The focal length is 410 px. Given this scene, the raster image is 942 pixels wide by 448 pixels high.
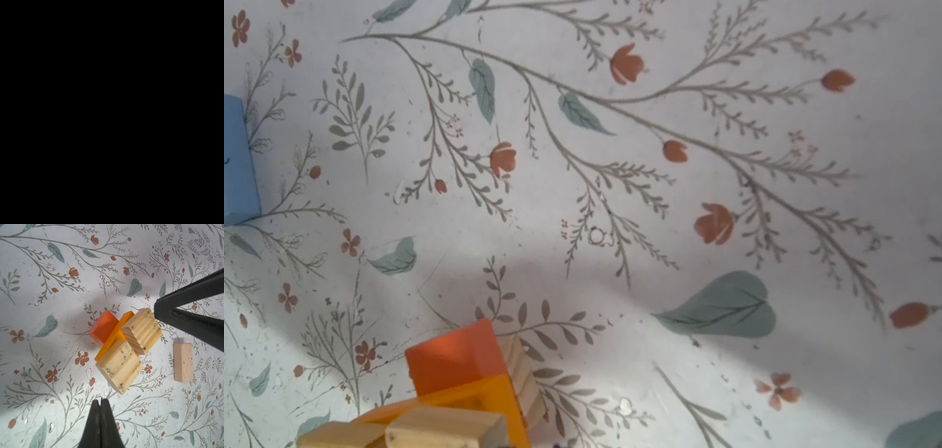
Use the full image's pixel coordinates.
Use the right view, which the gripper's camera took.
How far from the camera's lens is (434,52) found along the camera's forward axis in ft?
0.53

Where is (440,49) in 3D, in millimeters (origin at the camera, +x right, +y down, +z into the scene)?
(-58, -66, 161)

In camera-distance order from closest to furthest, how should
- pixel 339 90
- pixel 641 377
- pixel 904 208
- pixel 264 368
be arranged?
pixel 904 208 < pixel 641 377 < pixel 339 90 < pixel 264 368

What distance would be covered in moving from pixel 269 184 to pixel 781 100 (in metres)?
0.23

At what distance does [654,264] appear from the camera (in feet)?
0.45

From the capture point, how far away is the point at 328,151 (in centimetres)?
18.2

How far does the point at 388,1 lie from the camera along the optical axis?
169 millimetres

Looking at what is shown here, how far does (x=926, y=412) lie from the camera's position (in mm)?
117

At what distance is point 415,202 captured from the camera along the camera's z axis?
0.17m

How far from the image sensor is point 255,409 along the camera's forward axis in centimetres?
20.7

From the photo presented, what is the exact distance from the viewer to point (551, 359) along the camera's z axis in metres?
0.15

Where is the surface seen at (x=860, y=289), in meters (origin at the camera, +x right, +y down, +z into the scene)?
(0.075, 0.017, 0.121)

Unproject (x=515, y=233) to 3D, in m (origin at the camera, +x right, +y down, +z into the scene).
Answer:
(-0.026, 0.003, 0.153)

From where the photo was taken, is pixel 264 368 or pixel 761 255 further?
pixel 264 368

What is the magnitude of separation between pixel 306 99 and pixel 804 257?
0.22 metres

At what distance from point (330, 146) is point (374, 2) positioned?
0.208ft

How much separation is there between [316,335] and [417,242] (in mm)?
81

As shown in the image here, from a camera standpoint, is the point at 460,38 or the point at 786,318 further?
the point at 460,38

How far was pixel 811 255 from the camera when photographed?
12.4 cm

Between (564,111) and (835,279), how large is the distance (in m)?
0.10

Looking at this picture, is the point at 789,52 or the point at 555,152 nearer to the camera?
the point at 789,52

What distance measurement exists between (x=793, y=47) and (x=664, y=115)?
0.124 feet

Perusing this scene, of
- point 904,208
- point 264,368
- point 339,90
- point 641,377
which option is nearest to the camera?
point 904,208
